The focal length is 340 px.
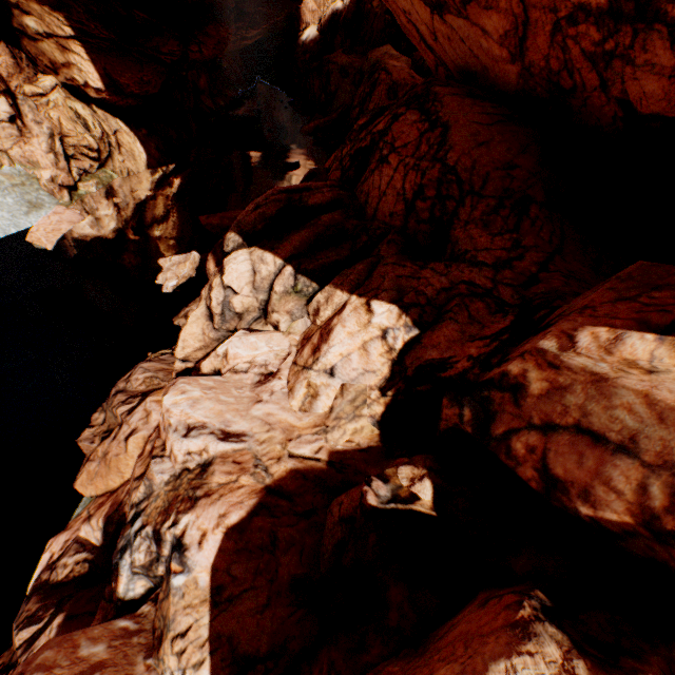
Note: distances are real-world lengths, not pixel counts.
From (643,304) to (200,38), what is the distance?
91.8 ft

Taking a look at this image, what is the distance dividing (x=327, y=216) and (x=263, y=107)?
42.3 m

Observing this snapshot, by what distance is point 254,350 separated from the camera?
28.1 ft

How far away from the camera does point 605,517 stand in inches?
113

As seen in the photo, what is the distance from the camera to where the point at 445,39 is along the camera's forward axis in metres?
9.66

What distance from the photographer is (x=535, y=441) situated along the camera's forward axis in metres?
3.80

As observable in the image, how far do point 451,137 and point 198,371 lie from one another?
28.0ft

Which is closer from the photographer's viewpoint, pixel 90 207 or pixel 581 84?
pixel 581 84

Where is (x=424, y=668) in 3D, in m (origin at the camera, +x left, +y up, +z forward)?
(-0.70, -2.66, 2.72)

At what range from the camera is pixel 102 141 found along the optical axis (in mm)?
21422

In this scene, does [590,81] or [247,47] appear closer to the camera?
[590,81]

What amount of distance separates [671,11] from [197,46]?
83.5 feet

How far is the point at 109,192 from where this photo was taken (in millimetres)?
21438

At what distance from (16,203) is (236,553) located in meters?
22.9

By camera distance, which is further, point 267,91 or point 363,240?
point 267,91

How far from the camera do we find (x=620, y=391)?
332cm

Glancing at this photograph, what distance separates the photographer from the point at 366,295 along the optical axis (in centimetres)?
782

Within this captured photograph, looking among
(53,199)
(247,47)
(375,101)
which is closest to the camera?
(53,199)

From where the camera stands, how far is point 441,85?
932cm

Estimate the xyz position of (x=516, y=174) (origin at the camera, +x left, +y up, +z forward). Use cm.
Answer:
(-399, 364, 754)

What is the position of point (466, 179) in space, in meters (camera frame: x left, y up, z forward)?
(-3.00, 3.66, 7.83)

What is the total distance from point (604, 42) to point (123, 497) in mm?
13105

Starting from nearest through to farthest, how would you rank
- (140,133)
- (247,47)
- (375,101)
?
(140,133) → (375,101) → (247,47)
